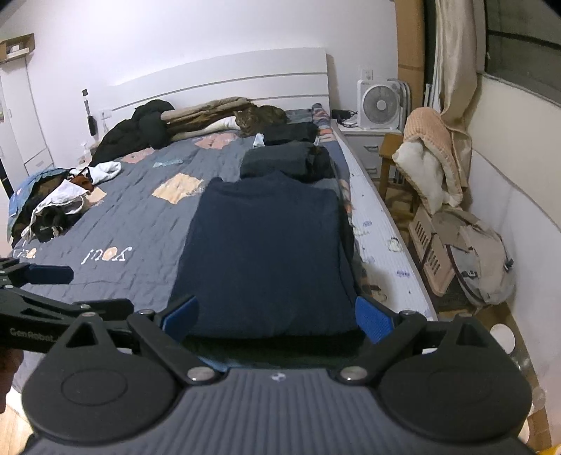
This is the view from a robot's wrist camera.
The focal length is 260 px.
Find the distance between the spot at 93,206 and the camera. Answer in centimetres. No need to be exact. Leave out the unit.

89

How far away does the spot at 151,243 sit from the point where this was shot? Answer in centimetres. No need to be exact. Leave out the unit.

65

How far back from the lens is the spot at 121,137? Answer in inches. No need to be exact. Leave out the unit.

52

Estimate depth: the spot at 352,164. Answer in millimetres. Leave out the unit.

1007

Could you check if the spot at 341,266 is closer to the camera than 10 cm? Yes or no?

No

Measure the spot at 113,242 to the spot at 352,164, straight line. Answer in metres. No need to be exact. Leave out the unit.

0.92

